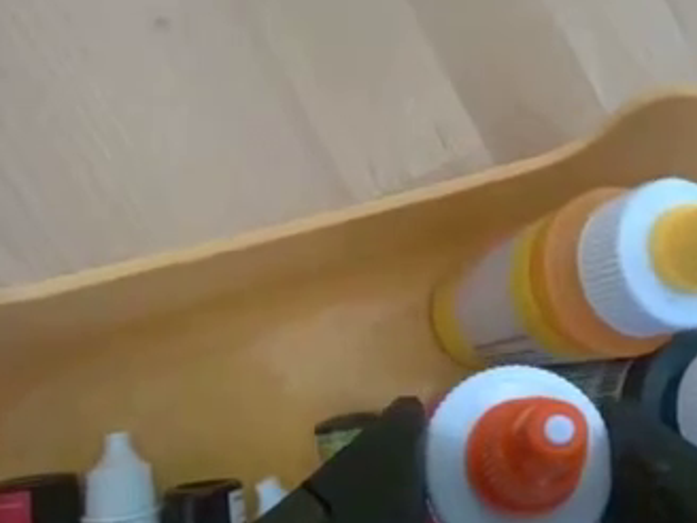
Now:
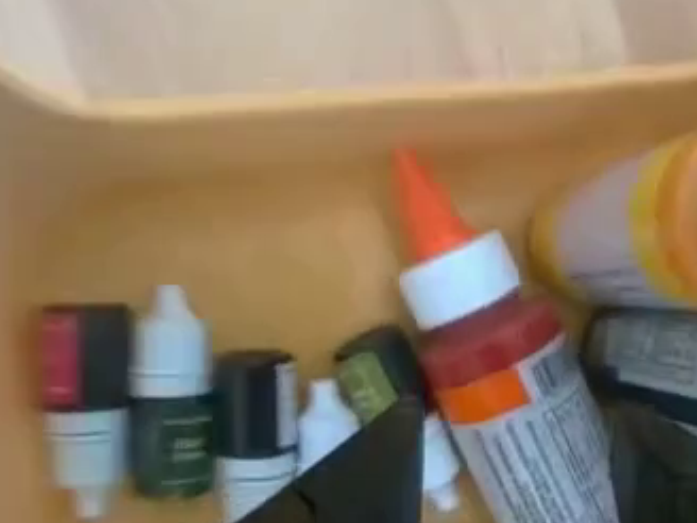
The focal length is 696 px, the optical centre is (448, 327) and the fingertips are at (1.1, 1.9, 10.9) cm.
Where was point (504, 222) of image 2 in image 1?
[409, 315]
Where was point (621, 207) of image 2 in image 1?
[502, 286]
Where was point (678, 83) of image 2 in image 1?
[531, 174]
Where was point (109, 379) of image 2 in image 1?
out of view
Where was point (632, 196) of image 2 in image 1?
[509, 276]
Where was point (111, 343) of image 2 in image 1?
[59, 504]
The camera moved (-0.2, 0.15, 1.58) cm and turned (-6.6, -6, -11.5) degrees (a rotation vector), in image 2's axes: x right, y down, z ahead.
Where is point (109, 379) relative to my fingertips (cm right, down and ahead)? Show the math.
Same point in image 1: out of view, so can't triangulate
Depth: about 14.8 cm
Right of the camera = (x - centre x) * depth / focal length = (109 - 448) * 14.8 / 696 = -7.2 cm
Down from the camera = (y - centre y) * depth / focal length = (379 - 327) * 14.8 / 696 = 1.1 cm
Offset = (right, down, depth) - fingertips = (-7.2, 1.1, 14.8) - (1.1, 1.9, 10.9) = (-8.3, -0.8, 3.9) cm
Between the fingers? no
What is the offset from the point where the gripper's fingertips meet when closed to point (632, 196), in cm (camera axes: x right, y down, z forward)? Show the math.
Same point in image 1: (509, 276)
Lens distortion: small
Corrected for the turn = (509, 276) rotated by (6.6, 6, 11.5) degrees = (602, 215)
Shift in x = 602 - 632 = -30 px
Pixels from centre = 602 - 448 = 154 px
Depth = (focal length * move right - pixels from centre * move ahead) / shift = (696 * (-0.2) - 154 * 1.58) / (-30) = (-139.2 - 243.32) / (-30) = -382.52 / (-30) = 12.8 cm
Right of the camera = (x - centre x) * depth / focal length = (632 - 448) * 12.8 / 696 = 3.4 cm
Down from the camera = (y - centre y) * depth / focal length = (196 - 327) * 12.8 / 696 = -2.4 cm
Offset = (right, down, depth) - fingertips = (3.4, -2.4, 12.8) - (1.1, 1.9, 10.9) = (2.3, -4.3, 1.9) cm
Between the fingers? no
